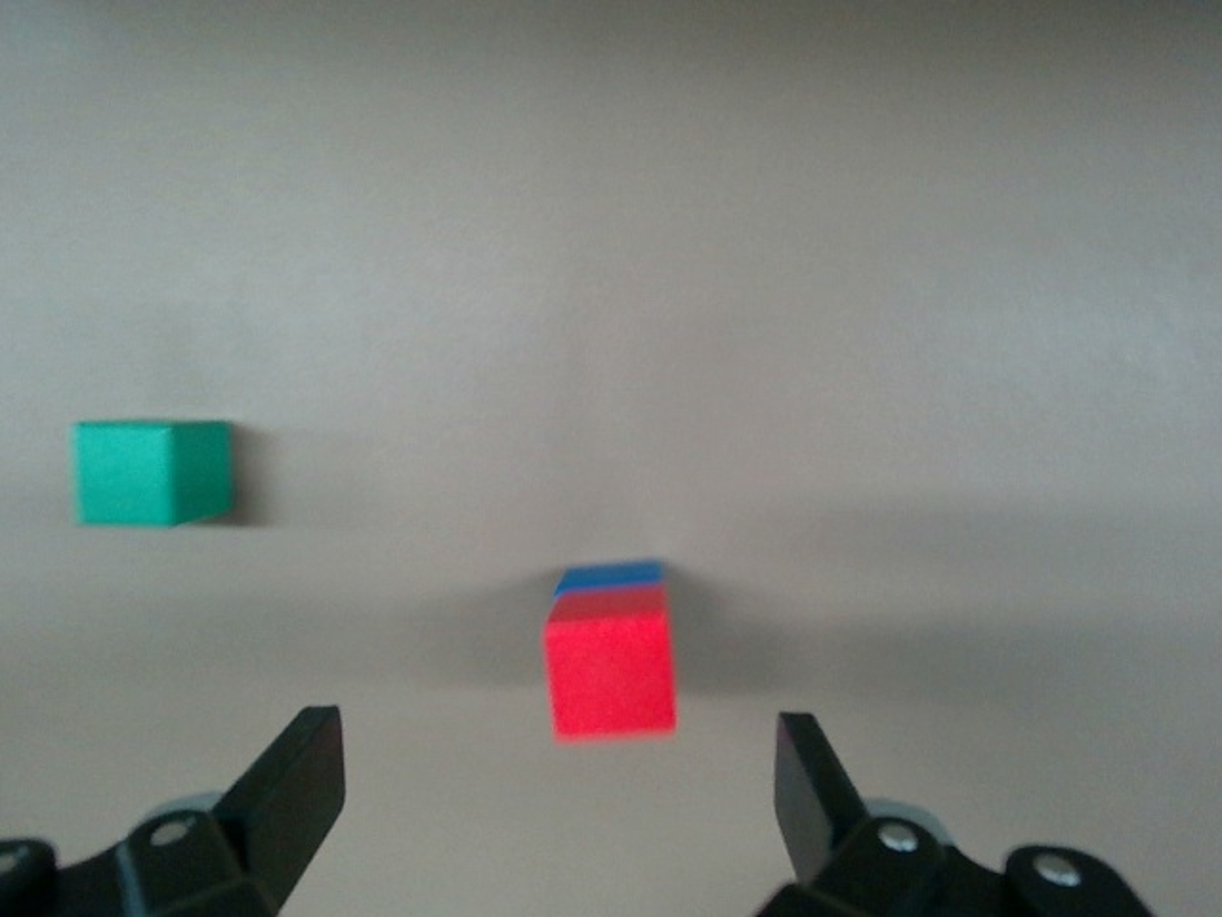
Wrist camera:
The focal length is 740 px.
A grasp on the red block at x=604, y=635 requires a jaw opening of about 2.0 inches.
The camera's distance to the blue block at x=634, y=572 comes out to 14.3 inches.
